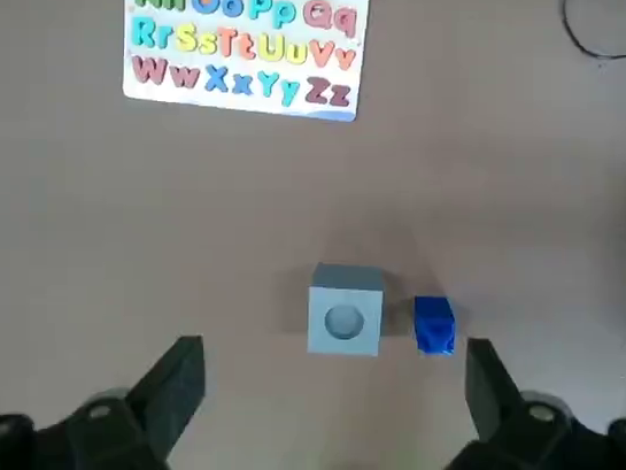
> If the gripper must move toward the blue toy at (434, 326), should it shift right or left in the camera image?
right
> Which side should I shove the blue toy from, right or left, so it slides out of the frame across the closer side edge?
left
